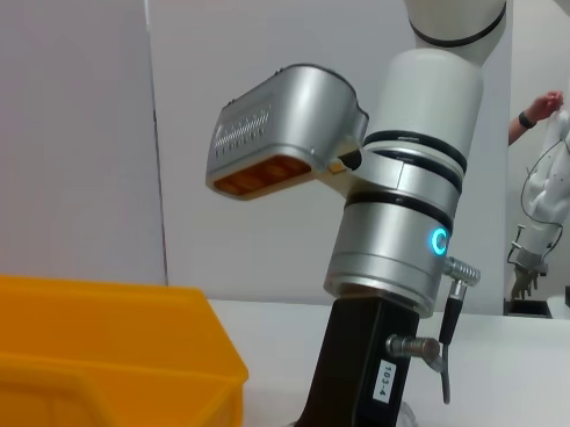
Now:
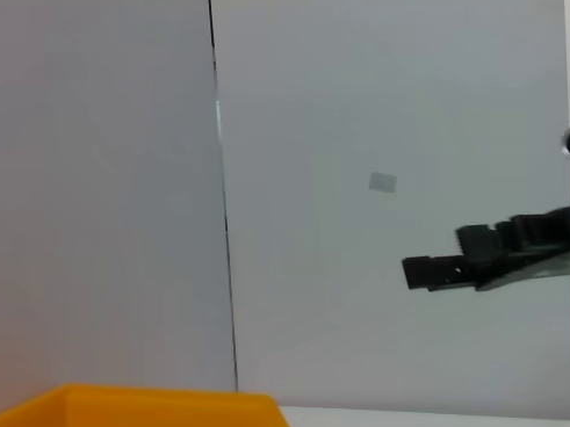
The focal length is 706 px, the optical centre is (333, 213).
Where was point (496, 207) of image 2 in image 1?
hidden
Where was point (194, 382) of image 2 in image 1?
[122, 275]
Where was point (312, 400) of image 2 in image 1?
[244, 295]
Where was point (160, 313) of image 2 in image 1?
[84, 205]
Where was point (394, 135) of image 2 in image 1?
[333, 26]
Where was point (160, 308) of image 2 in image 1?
[84, 199]
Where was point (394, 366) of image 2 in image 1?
[325, 262]
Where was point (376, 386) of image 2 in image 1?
[307, 282]
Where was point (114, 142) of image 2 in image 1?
[28, 18]
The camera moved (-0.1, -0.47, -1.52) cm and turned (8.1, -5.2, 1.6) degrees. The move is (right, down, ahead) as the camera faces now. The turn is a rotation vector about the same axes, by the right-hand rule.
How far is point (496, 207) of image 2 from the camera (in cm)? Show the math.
Same point in image 1: hidden, so can't triangulate
Estimated depth ≈ 77.4 cm
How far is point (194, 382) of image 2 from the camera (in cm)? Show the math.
Same point in image 1: (122, 275)
Lens distortion: small
Corrected for the turn = (122, 275) rotated by (-8.1, 5.2, -1.6) degrees = (189, 380)
Parallax in x = 189 - 194 = -5 px, too small to triangulate
Estimated depth ≈ 78.0 cm
